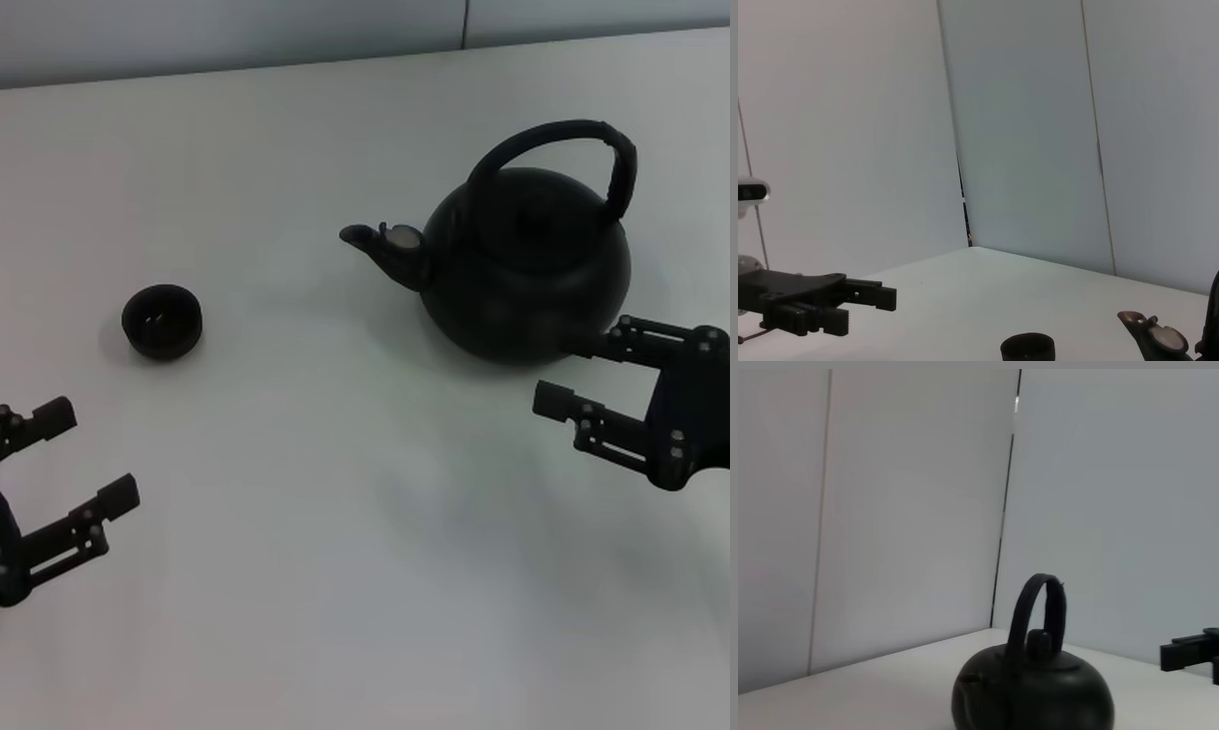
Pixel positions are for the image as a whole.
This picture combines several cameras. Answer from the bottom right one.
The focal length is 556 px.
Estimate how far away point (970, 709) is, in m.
0.418
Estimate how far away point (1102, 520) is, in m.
0.879
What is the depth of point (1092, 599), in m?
0.895
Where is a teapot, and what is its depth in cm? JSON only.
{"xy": [1033, 715], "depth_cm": 41.5}
